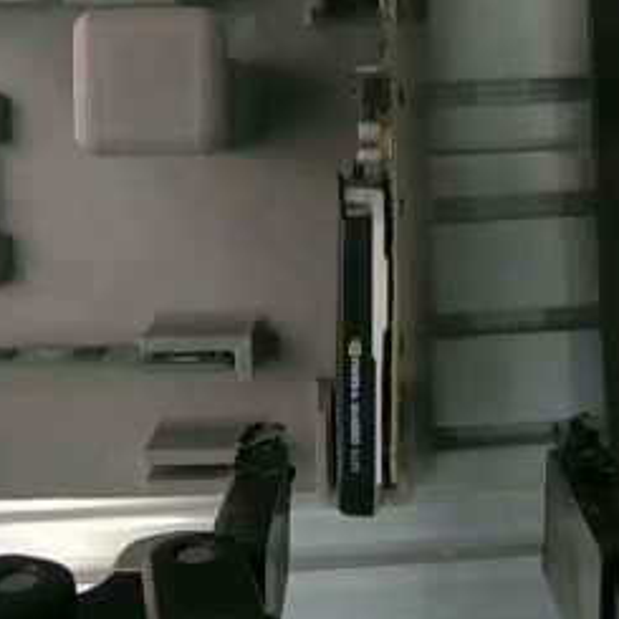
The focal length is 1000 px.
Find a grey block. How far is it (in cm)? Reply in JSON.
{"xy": [150, 64], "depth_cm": 19.4}
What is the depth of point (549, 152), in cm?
34.4
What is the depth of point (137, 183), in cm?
33.5
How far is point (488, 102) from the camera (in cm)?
34.4
